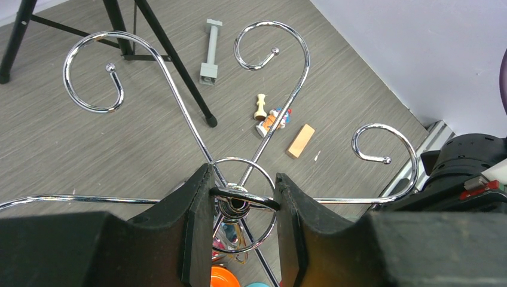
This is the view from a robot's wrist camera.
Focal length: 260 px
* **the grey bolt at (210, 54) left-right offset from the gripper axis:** 82 millimetres to the left.
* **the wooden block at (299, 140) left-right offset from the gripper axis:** 98 millimetres to the right.
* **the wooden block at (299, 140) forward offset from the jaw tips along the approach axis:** 261 millimetres.
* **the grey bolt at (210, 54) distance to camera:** 516 millimetres.
